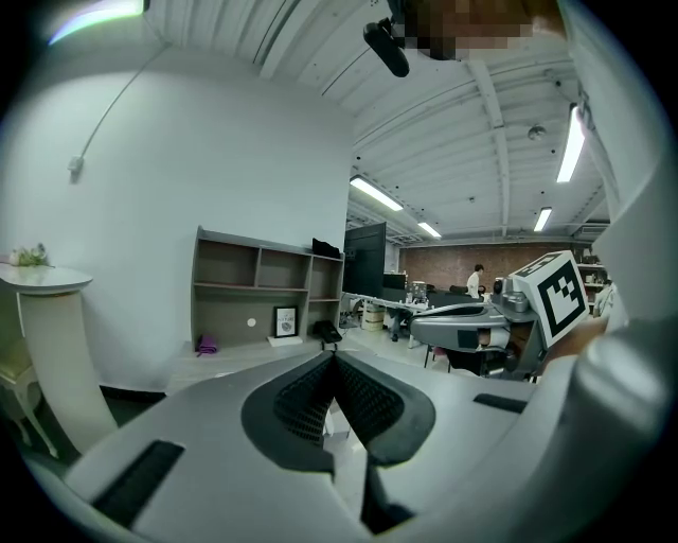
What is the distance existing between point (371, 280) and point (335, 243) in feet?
1.743

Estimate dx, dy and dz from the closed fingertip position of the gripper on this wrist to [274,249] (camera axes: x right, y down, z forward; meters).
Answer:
(-0.356, -0.173, 0.742)

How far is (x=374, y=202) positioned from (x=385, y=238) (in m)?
2.297

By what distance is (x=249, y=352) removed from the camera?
0.721 meters

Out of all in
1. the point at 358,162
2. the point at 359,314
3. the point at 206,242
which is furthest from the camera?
the point at 359,314

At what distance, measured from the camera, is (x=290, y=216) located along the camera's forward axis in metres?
0.989

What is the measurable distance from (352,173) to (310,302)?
2273 mm

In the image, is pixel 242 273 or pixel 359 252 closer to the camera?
pixel 242 273

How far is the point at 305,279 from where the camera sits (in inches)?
39.23

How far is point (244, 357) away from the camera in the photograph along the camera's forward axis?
2.169 feet

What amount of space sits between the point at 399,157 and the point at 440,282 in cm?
440.8

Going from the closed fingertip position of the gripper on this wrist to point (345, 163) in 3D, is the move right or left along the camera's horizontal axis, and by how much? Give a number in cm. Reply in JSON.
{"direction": "right", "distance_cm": 6.7}

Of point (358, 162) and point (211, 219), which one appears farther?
point (358, 162)

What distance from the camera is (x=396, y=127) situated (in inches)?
56.53

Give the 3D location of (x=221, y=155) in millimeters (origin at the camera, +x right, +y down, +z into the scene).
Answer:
(-671, -674, 686)

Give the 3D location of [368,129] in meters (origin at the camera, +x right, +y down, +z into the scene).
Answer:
(0.371, -1.710, 1.545)

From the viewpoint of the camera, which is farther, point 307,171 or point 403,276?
point 403,276

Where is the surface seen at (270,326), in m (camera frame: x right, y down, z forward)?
(-0.421, 0.347, 0.937)

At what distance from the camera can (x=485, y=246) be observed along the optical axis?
3.908 metres

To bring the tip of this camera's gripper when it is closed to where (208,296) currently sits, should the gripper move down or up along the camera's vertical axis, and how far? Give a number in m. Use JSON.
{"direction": "down", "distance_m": 0.080}

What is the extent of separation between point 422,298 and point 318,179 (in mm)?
2686

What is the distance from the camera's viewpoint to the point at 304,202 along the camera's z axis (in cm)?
104.4

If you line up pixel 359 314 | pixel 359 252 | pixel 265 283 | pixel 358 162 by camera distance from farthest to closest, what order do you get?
1. pixel 359 314
2. pixel 358 162
3. pixel 359 252
4. pixel 265 283

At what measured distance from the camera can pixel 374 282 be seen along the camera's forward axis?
1471mm

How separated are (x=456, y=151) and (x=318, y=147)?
6.152 ft

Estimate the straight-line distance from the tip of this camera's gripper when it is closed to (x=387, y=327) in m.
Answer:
4.015

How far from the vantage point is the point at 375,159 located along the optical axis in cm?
207.8
